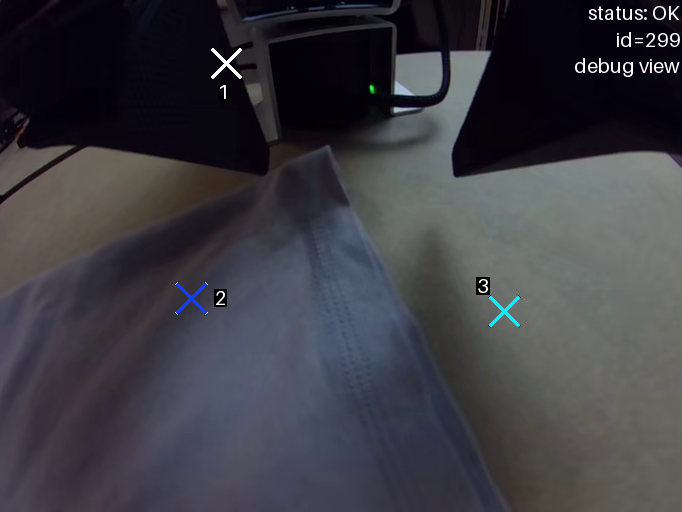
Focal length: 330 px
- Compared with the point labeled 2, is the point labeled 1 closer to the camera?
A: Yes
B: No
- A
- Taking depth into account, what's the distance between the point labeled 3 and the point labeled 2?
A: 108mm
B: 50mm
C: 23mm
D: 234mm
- A
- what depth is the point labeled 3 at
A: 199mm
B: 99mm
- B
